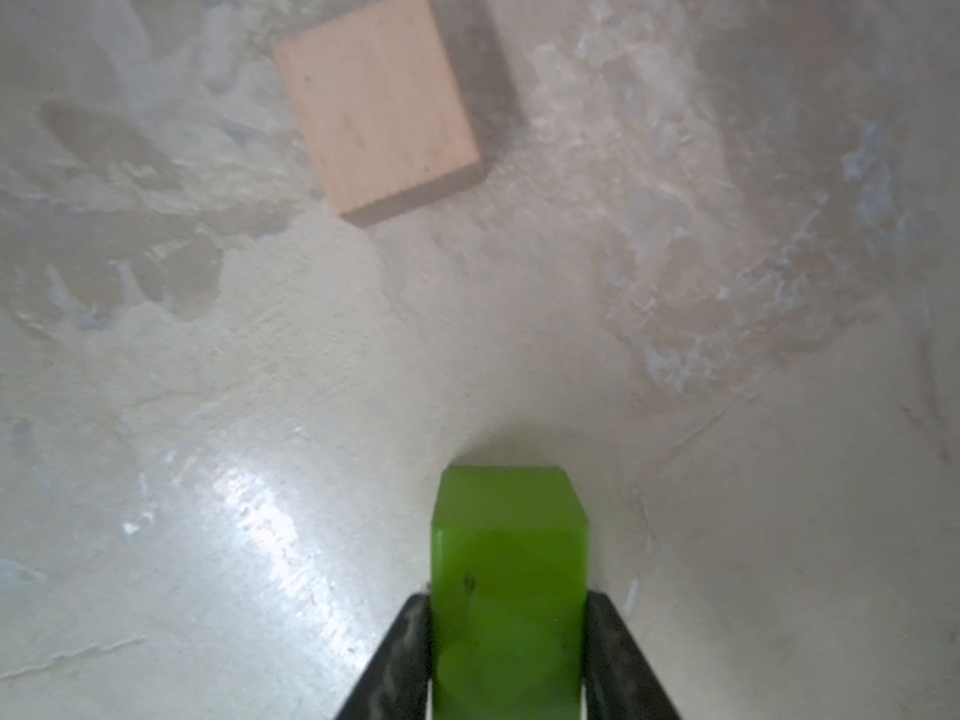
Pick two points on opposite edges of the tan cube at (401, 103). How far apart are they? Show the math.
True size ~ 2.9 cm
Edge pixels: (306, 138), (457, 83)
Apparent size = sqrt((457 - 306)**2 + (138 - 83)**2) = 161 px
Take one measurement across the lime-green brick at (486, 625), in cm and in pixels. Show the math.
True size ~ 2.8 cm
Edge pixels: (432, 625), (582, 626)
Apparent size = sqrt((582 - 432)**2 + (626 - 625)**2) = 150 px
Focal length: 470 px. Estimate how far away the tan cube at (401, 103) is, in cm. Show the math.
Depth = focal length * true size / apparent size = 470 * 2.9 / 161 = 8.5 cm
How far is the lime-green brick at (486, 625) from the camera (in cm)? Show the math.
Depth = focal length * true size / apparent size = 470 * 2.8 / 150 = 8.8 cm
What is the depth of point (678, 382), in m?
0.114
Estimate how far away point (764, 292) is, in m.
0.113
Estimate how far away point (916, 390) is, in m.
0.119
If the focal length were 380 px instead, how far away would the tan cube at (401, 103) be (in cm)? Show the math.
Depth = focal length * true size / apparent size = 380 * 2.9 / 161 = 6.8 cm
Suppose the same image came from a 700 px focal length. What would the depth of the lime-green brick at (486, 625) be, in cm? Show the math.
Depth = focal length * true size / apparent size = 700 * 2.8 / 150 = 13.1 cm
